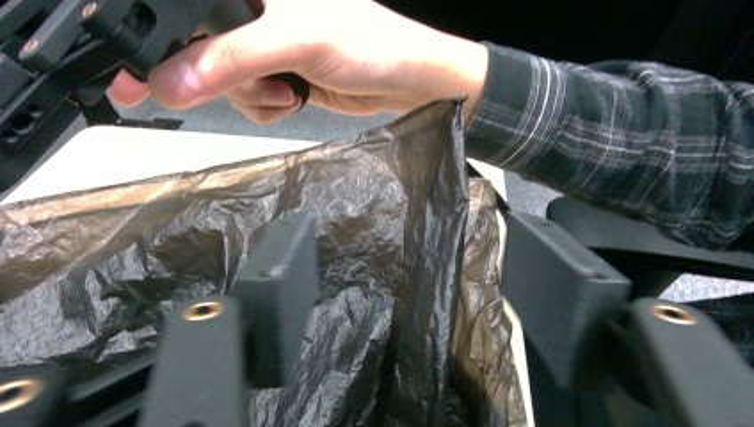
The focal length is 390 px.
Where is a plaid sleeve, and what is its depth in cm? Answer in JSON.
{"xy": [626, 132], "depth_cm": 24.4}
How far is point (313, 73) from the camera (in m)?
0.184
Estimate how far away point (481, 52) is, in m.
0.219
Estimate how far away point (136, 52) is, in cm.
12.1
